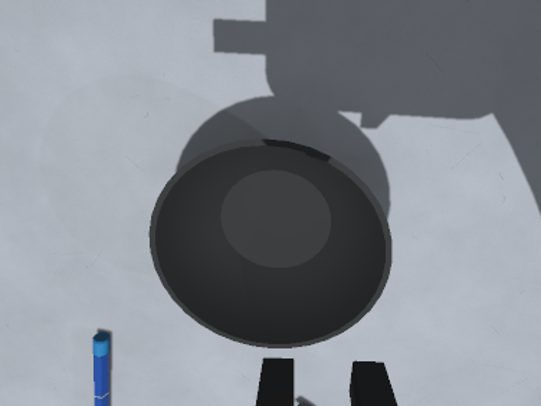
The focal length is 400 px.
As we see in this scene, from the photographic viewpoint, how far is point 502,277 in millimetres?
227

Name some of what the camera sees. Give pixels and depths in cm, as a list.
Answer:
- bowl (271, 244): 23.1 cm
- pencil (101, 389): 29.4 cm

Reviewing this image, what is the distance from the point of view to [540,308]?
23.4cm

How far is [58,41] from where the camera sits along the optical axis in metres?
0.20

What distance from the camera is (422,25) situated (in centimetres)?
17.4

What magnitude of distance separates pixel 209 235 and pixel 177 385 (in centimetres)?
13.5

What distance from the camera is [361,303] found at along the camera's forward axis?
0.670ft

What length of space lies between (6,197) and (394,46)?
23.5 centimetres

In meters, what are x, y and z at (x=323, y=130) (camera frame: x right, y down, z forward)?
(0.027, -0.037, 0.202)

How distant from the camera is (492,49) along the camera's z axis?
6.91 inches

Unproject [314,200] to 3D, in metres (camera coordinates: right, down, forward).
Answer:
(0.024, -0.002, 0.216)

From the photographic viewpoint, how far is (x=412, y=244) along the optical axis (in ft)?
0.74

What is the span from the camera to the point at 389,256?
18.7cm
